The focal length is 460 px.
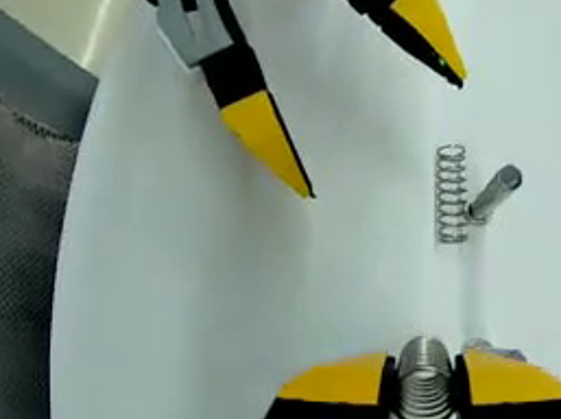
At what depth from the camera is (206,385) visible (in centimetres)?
23.0

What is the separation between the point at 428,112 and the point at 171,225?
0.159m

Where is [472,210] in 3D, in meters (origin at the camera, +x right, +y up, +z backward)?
(0.097, -0.002, -0.221)

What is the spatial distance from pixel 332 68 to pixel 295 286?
12.7 cm

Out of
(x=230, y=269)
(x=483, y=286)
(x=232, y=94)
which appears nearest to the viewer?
(x=232, y=94)

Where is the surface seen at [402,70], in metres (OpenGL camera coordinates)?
(0.071, 0.082, -0.256)

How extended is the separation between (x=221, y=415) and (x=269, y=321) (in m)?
0.058

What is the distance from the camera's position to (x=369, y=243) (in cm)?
23.4

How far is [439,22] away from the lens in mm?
173

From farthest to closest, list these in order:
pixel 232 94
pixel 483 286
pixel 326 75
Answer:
pixel 326 75
pixel 483 286
pixel 232 94

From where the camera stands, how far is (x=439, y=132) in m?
0.243

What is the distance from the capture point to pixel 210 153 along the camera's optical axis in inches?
10.28

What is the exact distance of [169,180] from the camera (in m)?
0.262

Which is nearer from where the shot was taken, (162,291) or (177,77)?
(162,291)

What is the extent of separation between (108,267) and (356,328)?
0.470ft

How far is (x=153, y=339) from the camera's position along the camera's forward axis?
0.790ft

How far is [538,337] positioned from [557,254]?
47 mm

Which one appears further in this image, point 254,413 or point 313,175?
point 313,175

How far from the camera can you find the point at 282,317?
23.3cm

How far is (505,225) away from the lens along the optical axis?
224 mm

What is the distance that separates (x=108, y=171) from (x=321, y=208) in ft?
0.438

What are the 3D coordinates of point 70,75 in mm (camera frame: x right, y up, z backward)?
(-145, 79, -278)

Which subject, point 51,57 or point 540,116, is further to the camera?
point 51,57
